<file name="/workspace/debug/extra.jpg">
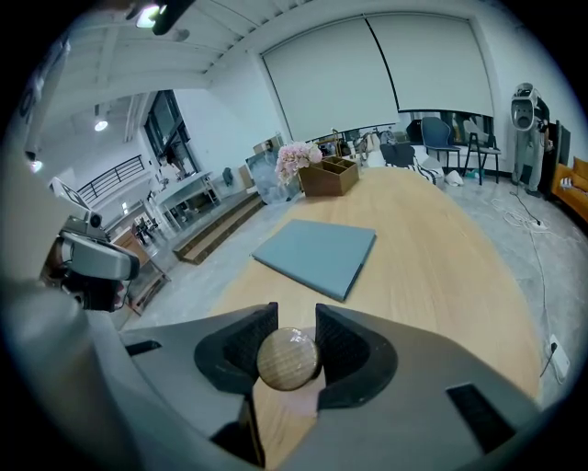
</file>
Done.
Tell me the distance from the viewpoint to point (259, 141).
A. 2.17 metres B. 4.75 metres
A
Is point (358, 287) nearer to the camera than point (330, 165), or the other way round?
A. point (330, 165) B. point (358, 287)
B
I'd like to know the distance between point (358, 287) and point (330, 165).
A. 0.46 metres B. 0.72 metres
A
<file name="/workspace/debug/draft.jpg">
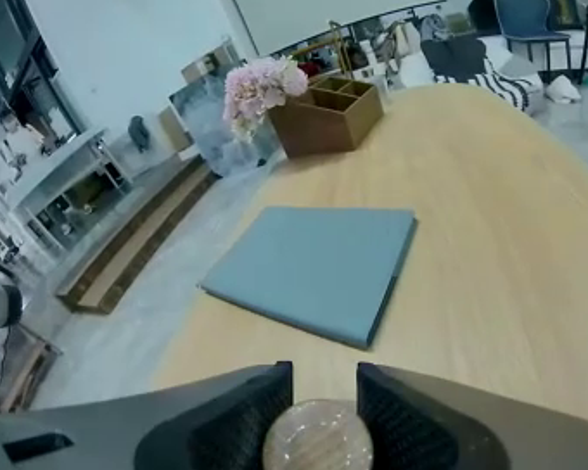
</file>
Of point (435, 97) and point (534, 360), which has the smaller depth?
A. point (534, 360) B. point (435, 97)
A
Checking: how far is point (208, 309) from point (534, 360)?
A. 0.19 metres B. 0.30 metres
B
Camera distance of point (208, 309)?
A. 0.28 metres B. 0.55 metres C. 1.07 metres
A
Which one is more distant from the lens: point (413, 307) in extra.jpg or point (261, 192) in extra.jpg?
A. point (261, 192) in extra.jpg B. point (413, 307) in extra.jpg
A
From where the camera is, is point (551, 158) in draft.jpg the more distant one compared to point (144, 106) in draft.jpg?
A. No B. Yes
A
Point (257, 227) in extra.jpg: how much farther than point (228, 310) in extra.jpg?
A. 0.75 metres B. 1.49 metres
B
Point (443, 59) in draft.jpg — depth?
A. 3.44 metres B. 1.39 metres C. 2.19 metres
B
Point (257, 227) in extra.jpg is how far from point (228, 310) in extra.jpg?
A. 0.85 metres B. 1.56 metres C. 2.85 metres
B
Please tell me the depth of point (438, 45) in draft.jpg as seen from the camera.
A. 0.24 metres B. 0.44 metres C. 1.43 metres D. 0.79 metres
C
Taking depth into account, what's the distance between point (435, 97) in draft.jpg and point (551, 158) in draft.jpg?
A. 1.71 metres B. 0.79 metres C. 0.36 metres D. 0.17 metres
C
